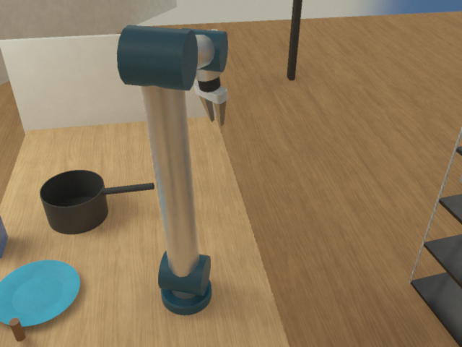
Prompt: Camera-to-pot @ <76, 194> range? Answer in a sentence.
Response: The depth at the pot @ <76, 194> is 1.63 m.

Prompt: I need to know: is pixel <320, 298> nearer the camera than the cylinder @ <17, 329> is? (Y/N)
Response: N

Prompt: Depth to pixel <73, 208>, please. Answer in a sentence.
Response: Seen from the camera, pixel <73, 208> lies at a depth of 1.42 m.

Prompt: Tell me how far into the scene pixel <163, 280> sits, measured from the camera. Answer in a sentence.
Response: Pixel <163, 280> lies at roughly 1.20 m from the camera.

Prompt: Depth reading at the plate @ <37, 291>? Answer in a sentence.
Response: Measured from the camera, the plate @ <37, 291> is 1.29 m away.

